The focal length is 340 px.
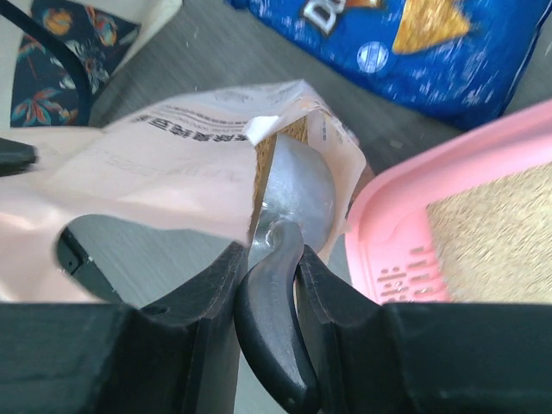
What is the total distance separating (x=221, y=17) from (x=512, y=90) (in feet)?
1.059

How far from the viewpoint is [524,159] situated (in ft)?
0.739

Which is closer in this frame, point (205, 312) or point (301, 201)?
point (205, 312)

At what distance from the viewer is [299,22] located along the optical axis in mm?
330

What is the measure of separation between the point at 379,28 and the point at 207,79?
20.6cm

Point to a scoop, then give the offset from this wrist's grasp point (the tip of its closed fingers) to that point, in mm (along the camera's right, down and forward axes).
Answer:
(295, 191), offset (12, -26, 22)

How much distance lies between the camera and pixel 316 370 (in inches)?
2.92

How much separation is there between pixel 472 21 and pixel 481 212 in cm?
17.9

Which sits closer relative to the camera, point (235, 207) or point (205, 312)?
point (205, 312)

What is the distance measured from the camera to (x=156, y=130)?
0.193 metres

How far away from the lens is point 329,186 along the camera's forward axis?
18.4 cm

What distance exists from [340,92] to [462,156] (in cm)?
16.0

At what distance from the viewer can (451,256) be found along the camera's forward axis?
0.354 metres

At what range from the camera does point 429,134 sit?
13.88 inches

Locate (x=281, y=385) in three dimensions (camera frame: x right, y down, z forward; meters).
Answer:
(0.001, 0.042, 0.079)

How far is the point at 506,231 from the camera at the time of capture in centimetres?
33.6

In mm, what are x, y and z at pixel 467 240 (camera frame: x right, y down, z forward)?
(197, 35, 347)

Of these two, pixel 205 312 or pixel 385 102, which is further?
pixel 385 102
